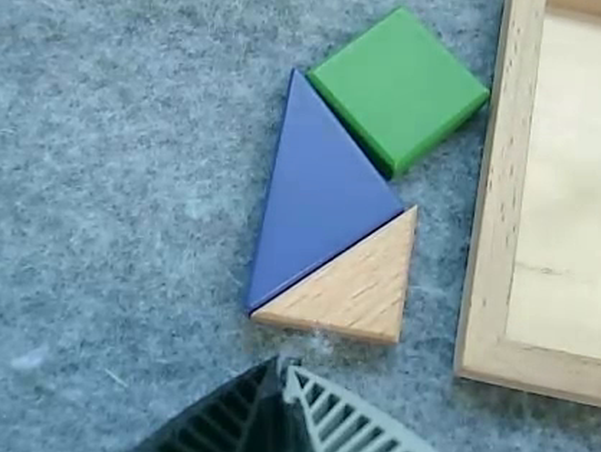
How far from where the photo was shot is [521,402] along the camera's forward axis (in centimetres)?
15.2

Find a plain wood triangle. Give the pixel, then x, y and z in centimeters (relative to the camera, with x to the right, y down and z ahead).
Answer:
(351, 292), at (1.1, 1.5, 14.5)

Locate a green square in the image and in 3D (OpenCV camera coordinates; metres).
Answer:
(397,85), at (0.024, -0.034, 0.163)

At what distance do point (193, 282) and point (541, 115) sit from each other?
98mm

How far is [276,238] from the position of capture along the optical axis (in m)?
0.148

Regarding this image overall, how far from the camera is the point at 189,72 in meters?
0.166

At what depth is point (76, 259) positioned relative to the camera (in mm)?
147

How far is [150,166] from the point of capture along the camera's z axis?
0.513 ft

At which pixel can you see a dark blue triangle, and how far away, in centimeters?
(315, 193), 15.2 centimeters

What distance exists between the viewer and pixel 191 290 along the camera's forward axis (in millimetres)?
148

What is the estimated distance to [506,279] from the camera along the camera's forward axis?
15.4cm

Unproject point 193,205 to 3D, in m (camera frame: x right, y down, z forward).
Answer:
(-0.025, -0.005, 0.154)

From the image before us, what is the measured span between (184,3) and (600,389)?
0.452ft

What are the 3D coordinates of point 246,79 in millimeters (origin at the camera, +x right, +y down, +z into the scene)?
(-13, -36, 167)

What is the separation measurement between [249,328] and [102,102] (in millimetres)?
65

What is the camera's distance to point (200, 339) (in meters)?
0.145

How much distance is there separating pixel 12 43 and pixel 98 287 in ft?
0.215
